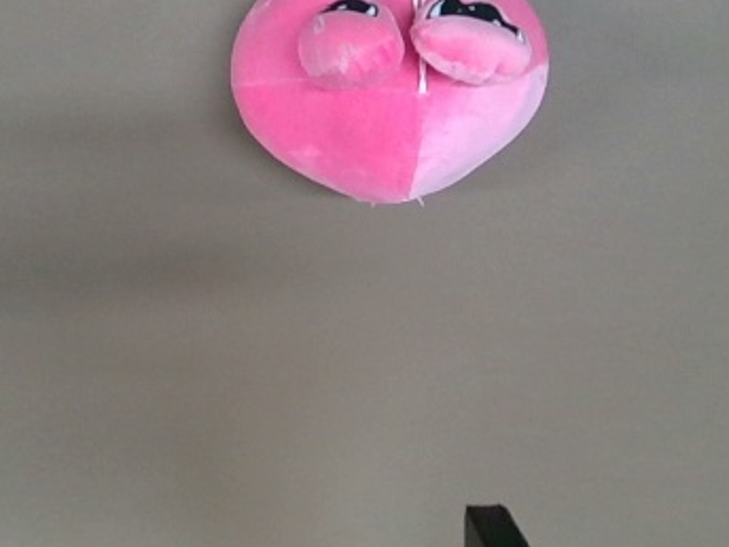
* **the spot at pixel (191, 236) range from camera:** 0.598 m
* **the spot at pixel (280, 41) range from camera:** 0.440 m
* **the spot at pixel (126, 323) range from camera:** 0.619 m
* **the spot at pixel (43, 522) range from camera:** 0.678 m
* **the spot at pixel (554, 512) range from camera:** 0.695 m
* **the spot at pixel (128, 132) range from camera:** 0.569 m
